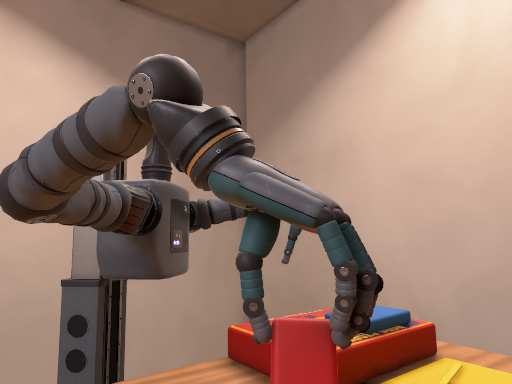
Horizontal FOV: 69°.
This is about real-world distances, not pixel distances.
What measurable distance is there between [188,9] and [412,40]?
51.93 inches

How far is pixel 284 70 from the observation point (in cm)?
219.6

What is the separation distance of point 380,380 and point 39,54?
2.03 m

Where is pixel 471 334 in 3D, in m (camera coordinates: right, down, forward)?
(0.745, 0.493, 1.282)

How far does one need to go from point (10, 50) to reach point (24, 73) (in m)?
0.12

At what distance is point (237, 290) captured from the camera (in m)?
2.36

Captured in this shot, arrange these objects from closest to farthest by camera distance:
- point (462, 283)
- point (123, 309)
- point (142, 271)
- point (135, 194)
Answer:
point (135, 194)
point (142, 271)
point (123, 309)
point (462, 283)

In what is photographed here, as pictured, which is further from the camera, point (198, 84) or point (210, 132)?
point (198, 84)

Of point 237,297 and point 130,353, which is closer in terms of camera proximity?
point 130,353

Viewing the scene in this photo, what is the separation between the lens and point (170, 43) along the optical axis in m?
2.27

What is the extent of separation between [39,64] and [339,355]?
196.3cm

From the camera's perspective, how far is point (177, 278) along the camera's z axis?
2127mm

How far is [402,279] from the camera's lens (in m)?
1.50

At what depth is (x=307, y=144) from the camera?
1998 millimetres

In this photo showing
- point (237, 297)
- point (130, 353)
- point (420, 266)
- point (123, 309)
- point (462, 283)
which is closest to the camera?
point (123, 309)

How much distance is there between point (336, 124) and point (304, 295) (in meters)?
0.90

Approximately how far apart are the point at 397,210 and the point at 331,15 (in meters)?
1.07

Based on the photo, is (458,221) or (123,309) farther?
(458,221)

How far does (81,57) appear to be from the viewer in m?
1.95

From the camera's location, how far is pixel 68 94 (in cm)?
188.8

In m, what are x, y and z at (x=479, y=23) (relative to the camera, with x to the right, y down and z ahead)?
(0.799, -0.602, 1.325)

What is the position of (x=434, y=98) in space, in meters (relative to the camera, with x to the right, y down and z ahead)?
(0.694, -0.364, 1.442)

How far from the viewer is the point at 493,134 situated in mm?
1265
